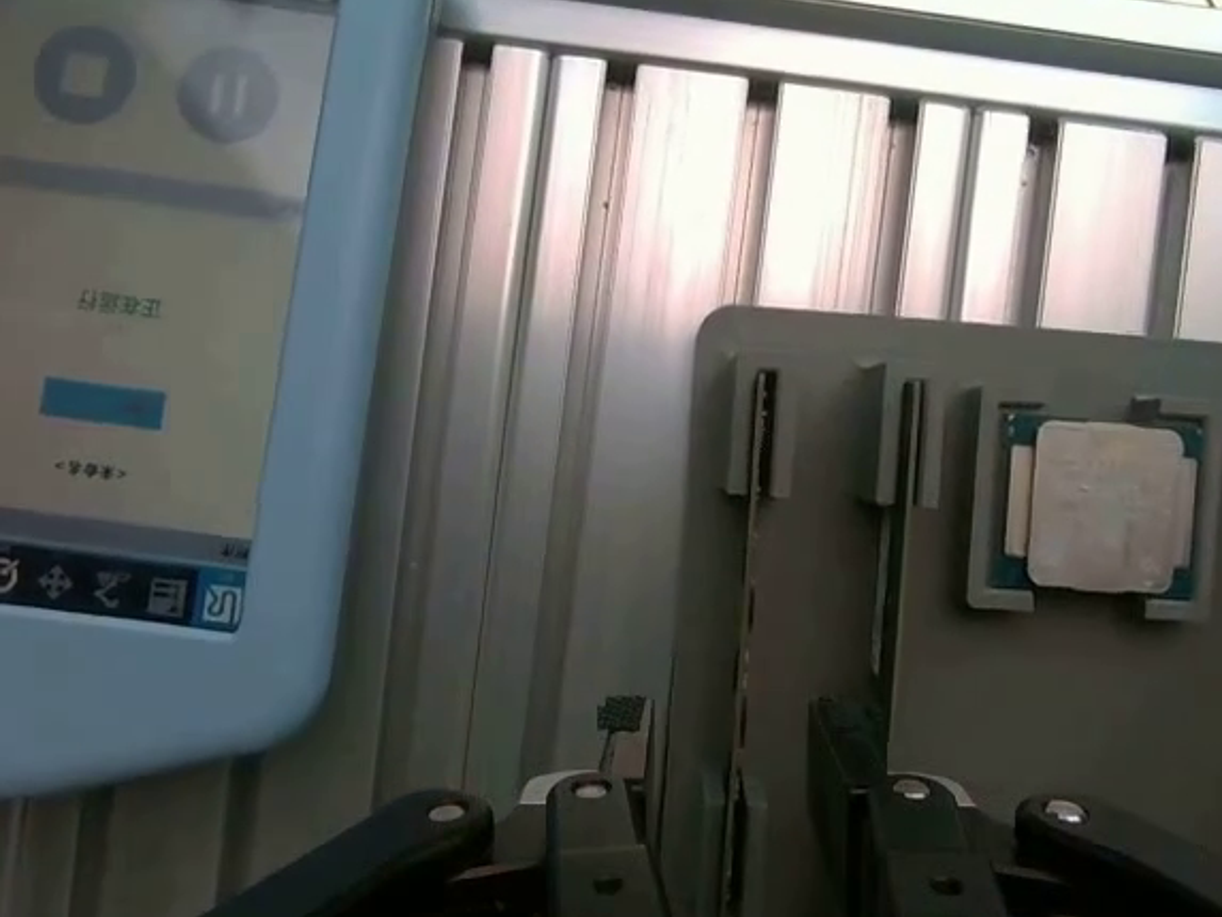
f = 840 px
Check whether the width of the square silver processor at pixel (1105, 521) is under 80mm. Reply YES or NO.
YES
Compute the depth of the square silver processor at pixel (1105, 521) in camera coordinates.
21.3cm
